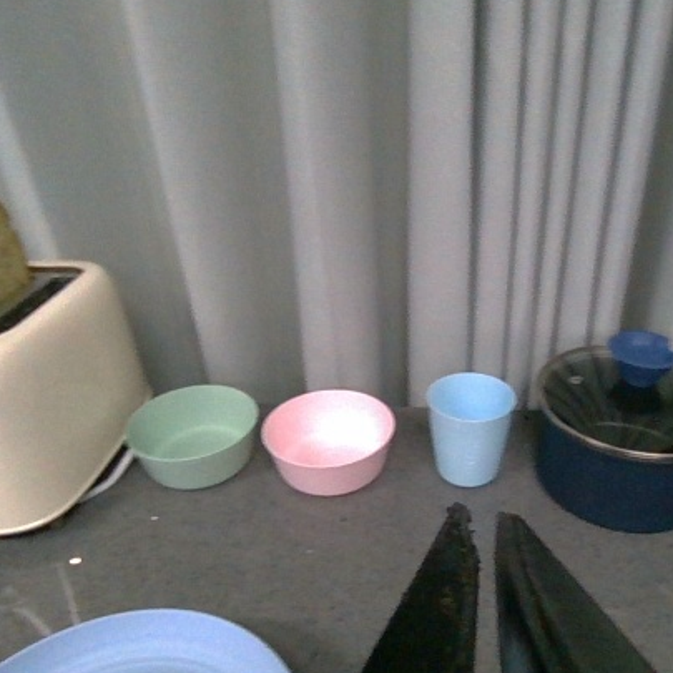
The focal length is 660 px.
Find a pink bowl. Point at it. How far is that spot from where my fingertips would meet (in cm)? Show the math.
Where the fingertips would meet: pixel (466, 533), depth ~ 10.0 cm
Pink bowl: pixel (326, 439), depth ~ 63.3 cm
Forward = object depth - fingertip depth = 63.3 - 10.0 = 53.3 cm
Right of the fingertips ~ -9.1 cm
Down from the fingertips ~ 2.9 cm
Distance = sqrt(forward**2 + right**2 + down**2) = sqrt(53.3**2 + (-9.1)**2 + 2.9**2) = 54.1 cm
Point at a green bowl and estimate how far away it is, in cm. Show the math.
Location: (190, 436)
Edge pixels: (127, 437), (253, 437)
Size in the image = 253 - 127 = 126 px
Real size ~ 11.2 cm
Depth = focal length * real size / size in the image = 660 * 11.2 / 126 = 58.7 cm
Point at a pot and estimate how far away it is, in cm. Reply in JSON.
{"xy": [640, 426], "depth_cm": 52.6}
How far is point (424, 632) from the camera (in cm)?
7.2
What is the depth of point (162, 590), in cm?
49.2
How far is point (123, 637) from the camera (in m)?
0.421
